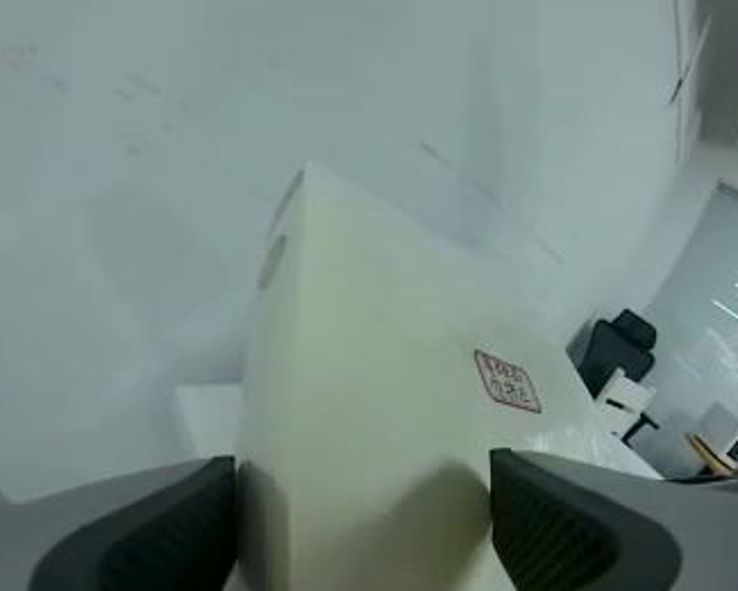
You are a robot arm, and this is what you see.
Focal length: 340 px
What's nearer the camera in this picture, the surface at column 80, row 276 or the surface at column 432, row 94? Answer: the surface at column 80, row 276
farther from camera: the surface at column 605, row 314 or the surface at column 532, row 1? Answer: the surface at column 605, row 314
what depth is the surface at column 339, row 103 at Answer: around 434mm
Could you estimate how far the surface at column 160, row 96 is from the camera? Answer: around 308mm
